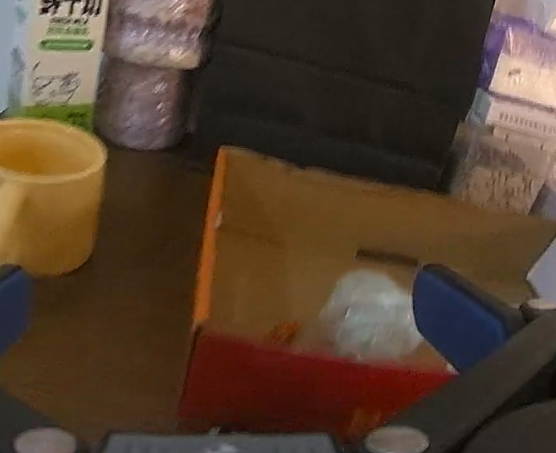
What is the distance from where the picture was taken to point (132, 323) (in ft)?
1.234

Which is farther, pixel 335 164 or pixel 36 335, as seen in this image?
pixel 335 164

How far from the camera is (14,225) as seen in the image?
0.347 meters

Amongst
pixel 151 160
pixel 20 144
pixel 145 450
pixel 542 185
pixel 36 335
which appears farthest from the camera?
pixel 542 185

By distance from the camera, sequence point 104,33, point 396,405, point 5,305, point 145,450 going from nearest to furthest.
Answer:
point 145,450 → point 5,305 → point 396,405 → point 104,33

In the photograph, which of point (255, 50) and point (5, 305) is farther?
point (255, 50)

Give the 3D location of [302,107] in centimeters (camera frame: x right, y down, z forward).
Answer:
(2.5, -11.6, 58.2)

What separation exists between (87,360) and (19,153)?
0.171 m

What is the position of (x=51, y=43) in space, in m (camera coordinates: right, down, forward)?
(-0.202, -0.159, 0.491)

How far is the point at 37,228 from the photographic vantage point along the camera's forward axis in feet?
1.180

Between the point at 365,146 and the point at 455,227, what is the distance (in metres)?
0.134

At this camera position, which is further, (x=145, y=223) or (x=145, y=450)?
(x=145, y=223)

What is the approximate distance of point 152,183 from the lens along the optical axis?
54.8cm

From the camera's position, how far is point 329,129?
59.2 centimetres

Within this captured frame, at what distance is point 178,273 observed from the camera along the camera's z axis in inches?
17.24

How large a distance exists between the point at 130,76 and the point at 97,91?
0.168ft

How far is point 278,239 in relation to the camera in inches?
20.19

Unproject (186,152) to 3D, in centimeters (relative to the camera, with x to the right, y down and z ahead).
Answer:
(-9.6, -7.7, 62.3)

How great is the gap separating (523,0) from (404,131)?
19.3 cm

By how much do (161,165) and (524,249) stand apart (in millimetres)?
361

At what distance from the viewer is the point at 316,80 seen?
57.0 centimetres

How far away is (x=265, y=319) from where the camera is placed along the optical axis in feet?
1.361

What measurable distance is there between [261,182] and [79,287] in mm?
173
